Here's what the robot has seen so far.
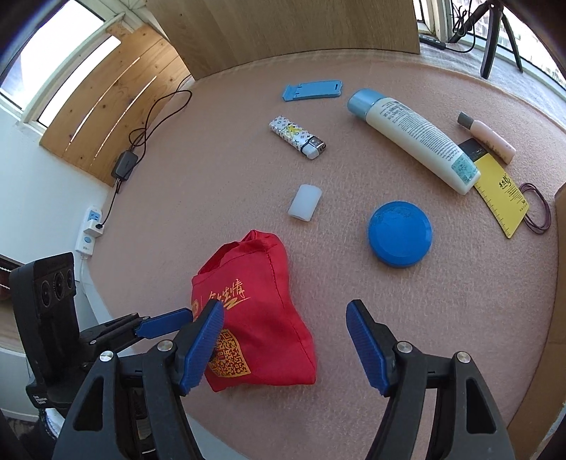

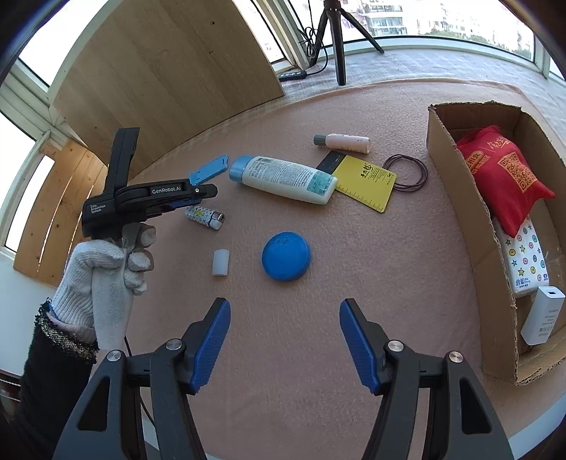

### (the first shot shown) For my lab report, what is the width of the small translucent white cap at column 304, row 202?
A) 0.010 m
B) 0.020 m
B)

